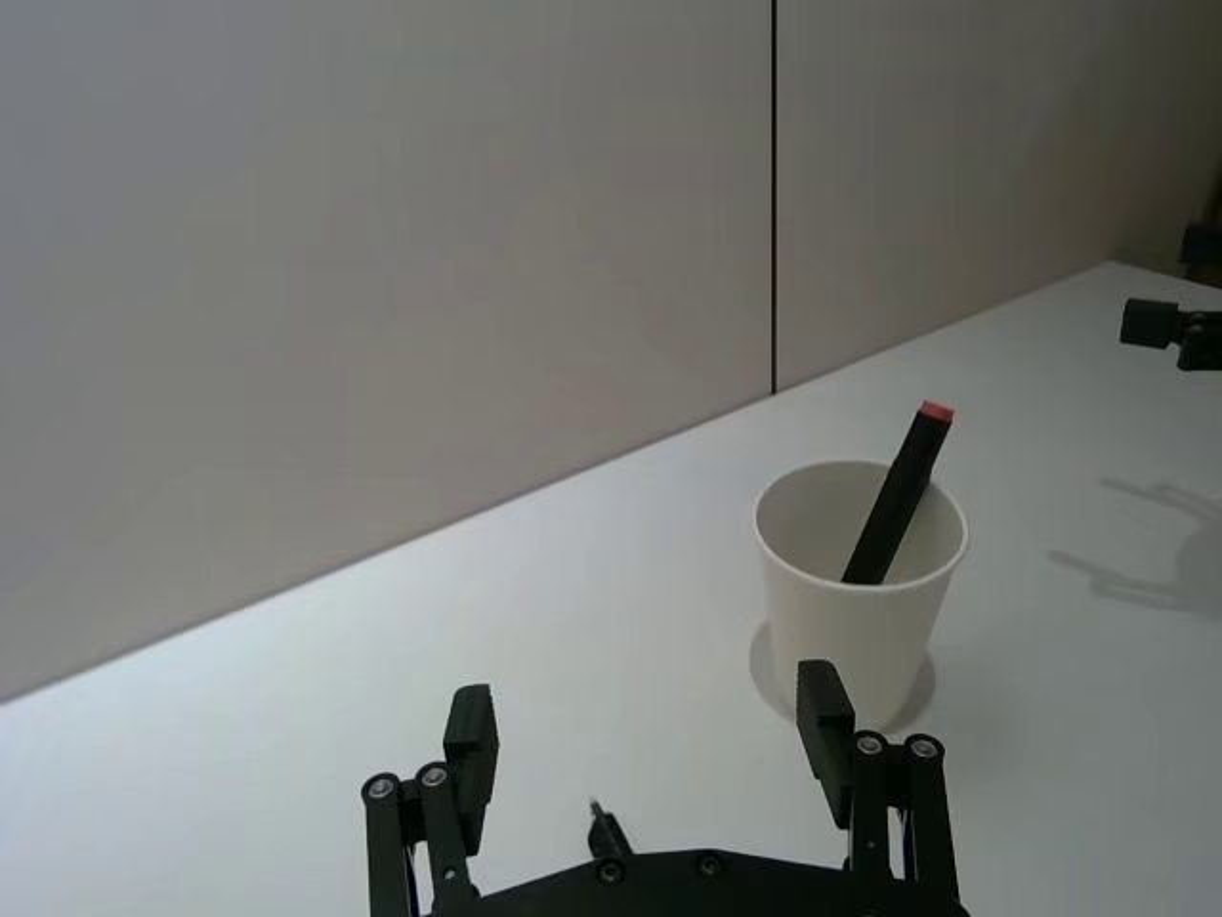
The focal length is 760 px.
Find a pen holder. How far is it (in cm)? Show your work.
Position in the image: (871, 629)
Edges: (761, 556), (932, 622)
Size in the image = √((932 - 761)² + (622 - 556)²) = 183 px
Real size ≈ 7.7 cm
Distance from the camera = focal length · real size / size in the image = 760 · 7.7 / 183 = 32.0 cm
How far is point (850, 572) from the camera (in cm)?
33.5
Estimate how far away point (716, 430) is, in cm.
57.9
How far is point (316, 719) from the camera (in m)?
0.39
